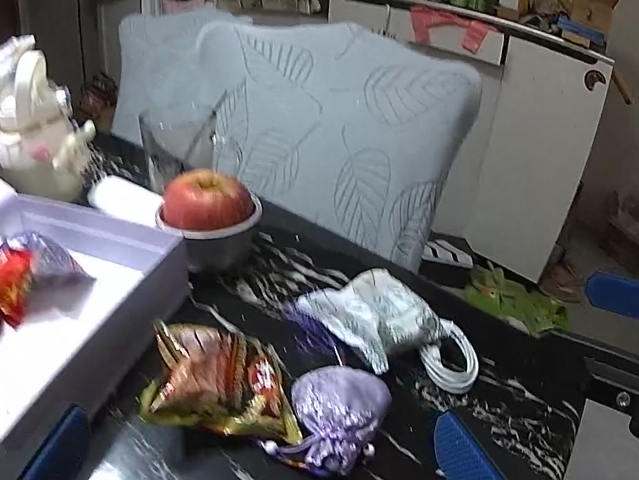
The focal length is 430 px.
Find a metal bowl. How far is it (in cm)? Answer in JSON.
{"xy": [211, 250], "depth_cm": 36.8}
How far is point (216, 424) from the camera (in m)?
0.255
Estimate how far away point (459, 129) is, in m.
0.451
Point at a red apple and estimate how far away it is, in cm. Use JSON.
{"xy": [200, 200], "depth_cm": 35.3}
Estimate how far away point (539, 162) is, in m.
1.270
